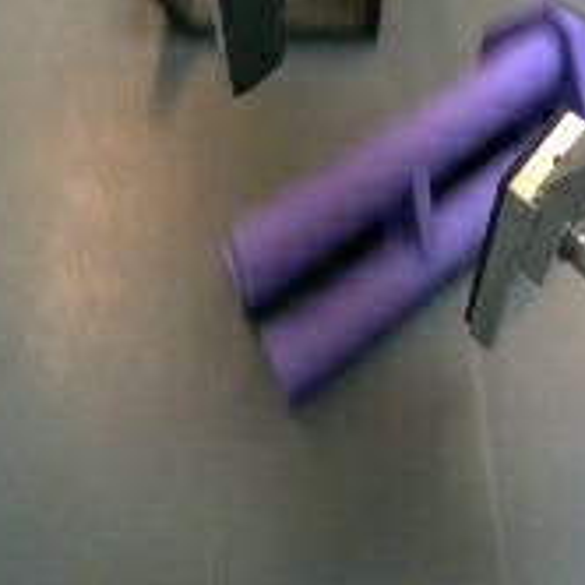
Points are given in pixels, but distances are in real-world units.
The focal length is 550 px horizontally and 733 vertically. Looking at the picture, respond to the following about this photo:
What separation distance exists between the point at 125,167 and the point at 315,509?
0.114 meters

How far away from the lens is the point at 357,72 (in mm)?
220

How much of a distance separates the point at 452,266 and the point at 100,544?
115 mm

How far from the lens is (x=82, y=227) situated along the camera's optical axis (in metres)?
0.191

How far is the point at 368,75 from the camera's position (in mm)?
219

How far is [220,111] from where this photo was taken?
212 millimetres

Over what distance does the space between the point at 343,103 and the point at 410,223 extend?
2.68 inches

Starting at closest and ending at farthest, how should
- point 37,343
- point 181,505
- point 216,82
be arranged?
1. point 181,505
2. point 37,343
3. point 216,82

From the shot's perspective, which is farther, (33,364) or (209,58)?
(209,58)

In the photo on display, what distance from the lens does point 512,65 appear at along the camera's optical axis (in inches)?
6.29

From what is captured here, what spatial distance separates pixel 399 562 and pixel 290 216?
7.3 centimetres

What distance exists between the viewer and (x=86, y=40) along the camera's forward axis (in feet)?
0.756

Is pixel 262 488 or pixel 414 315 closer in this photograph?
pixel 262 488

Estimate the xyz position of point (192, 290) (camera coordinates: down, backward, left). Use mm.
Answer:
(-1, -179, 32)

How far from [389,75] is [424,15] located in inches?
1.38

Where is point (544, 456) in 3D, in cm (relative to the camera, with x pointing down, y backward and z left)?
(3.5, -15.3, -7.2)

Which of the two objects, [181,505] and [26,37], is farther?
[26,37]

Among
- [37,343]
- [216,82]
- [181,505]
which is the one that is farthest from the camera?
[216,82]

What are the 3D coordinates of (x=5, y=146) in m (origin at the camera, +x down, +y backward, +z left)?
(-0.040, -0.207, 0.104)

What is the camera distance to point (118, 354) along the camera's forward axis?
170 millimetres

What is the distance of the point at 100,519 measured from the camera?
150 millimetres

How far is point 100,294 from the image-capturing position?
179mm
